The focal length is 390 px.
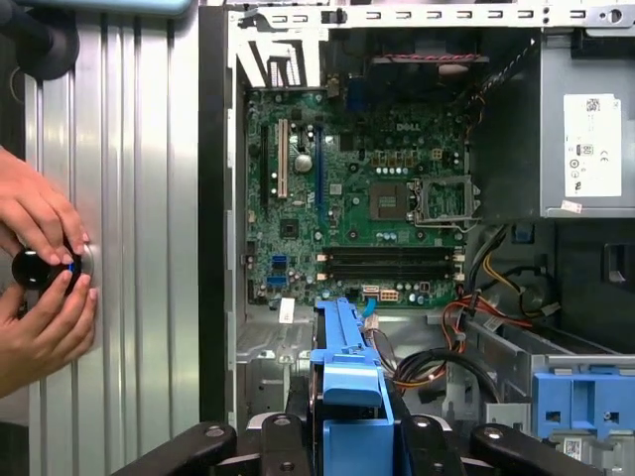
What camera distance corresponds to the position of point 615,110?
0.295 meters

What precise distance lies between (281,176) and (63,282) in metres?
0.266

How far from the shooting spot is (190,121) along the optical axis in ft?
1.516

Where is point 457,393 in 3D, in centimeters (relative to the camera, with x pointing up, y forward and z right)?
(-15.3, 39.9, 14.4)

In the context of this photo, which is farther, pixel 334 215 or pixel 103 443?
pixel 103 443

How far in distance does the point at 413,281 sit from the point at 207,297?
239 mm

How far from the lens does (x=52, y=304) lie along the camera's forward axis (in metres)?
0.418

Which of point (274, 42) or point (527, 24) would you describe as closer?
point (527, 24)

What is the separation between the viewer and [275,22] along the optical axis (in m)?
0.285

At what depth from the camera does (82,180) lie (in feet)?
1.525

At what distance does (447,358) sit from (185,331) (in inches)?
11.75

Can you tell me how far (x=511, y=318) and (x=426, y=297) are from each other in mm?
88

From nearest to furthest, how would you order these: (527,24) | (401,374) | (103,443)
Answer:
(527,24) < (401,374) < (103,443)

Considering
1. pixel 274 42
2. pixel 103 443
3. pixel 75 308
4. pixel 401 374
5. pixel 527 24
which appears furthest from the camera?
pixel 103 443

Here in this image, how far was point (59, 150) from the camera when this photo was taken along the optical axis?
0.465 metres

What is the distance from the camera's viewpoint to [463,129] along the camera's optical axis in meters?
0.437

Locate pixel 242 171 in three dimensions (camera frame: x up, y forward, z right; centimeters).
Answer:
(7.8, 42.1, -8.0)

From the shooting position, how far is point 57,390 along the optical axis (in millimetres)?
469

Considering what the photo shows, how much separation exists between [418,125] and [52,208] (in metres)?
0.416

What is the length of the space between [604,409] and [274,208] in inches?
13.53

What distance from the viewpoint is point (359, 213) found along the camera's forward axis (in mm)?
441

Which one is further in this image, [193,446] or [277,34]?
[277,34]

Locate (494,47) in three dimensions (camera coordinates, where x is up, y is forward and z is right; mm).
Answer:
(158, 312, 142)
